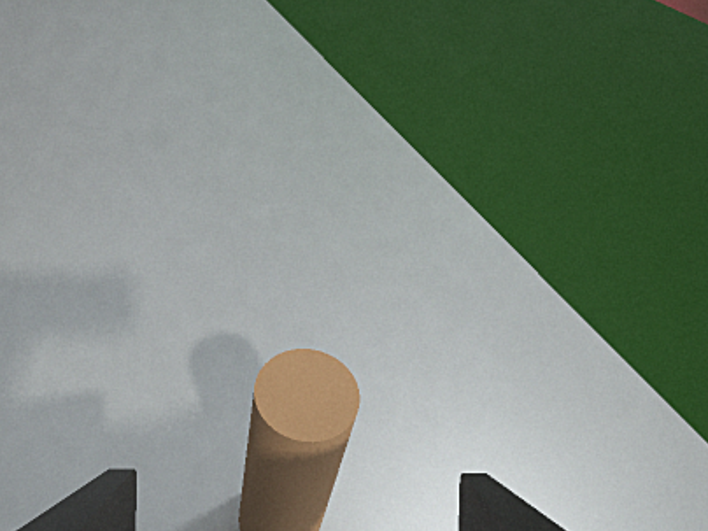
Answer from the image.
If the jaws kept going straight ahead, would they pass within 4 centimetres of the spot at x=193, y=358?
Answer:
no
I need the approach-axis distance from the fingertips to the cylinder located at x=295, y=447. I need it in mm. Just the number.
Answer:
28
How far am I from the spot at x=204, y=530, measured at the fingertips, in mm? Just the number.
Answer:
103
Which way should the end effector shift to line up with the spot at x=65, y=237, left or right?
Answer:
left
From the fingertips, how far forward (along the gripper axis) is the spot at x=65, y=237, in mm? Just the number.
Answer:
191
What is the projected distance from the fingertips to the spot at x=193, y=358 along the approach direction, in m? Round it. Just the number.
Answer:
0.14
